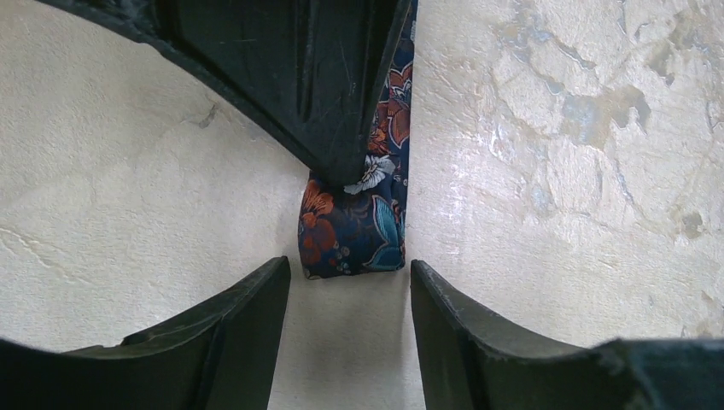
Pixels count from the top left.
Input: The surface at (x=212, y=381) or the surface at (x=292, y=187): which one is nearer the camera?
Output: surface at (x=212, y=381)
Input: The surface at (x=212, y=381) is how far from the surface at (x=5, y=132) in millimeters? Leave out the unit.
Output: 145
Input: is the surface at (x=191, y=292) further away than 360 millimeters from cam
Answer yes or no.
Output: No
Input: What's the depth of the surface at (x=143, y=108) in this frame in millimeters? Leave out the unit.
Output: 151
